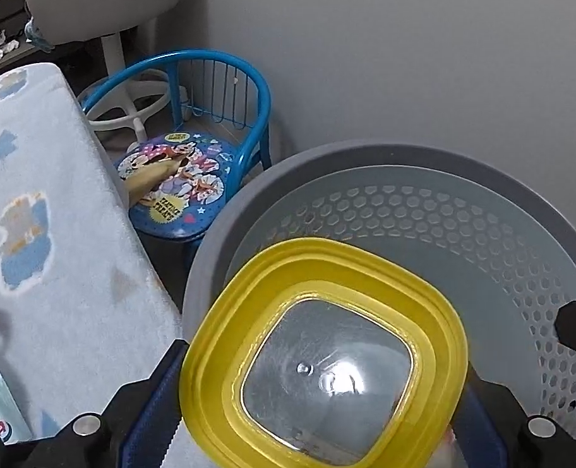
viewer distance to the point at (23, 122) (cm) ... 32.0
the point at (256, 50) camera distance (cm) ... 67.0
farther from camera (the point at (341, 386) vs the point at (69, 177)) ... point at (69, 177)
